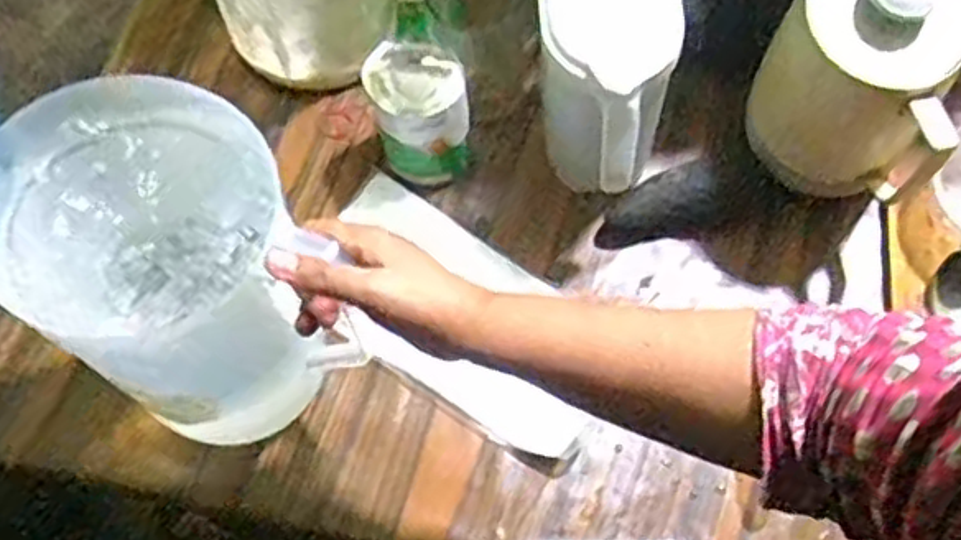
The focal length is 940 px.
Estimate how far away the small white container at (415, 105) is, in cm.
78.0
